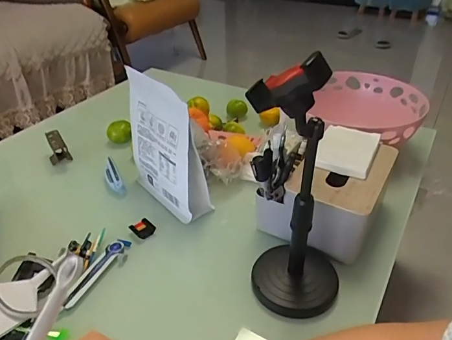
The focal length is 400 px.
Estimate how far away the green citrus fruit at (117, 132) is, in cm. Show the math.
Opposite edges: (106, 132), (131, 132)
Physical span ≈ 5.1 cm
Apparent span = 131 − 106 = 25 px
Distance = focal length × physical span ÷ apparent span = 400 × 5.1 ÷ 25 = 81.6 cm
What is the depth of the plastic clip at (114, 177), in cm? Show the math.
Opposite edges: (107, 157), (123, 193)
Physical span ≈ 7.2 cm
Apparent span = √((123 − 107)² + (193 − 157)²) = 39 px
Distance = focal length × physical span ÷ apparent span = 400 × 7.2 ÷ 39 = 73.8 cm
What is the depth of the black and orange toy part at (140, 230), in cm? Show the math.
Opposite edges: (128, 227), (156, 229)
Physical span ≈ 4.3 cm
Apparent span = √((156 − 128)² + (229 − 227)²) = 28 px
Distance = focal length × physical span ÷ apparent span = 400 × 4.3 ÷ 28 = 61.4 cm
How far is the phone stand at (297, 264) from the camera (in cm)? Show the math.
Opposite edges: (287, 68), (296, 318)
Physical span ≈ 27.6 cm
Apparent span = √((296 − 287)² + (318 − 68)²) = 250 px
Distance = focal length × physical span ÷ apparent span = 400 × 27.6 ÷ 250 = 44.2 cm
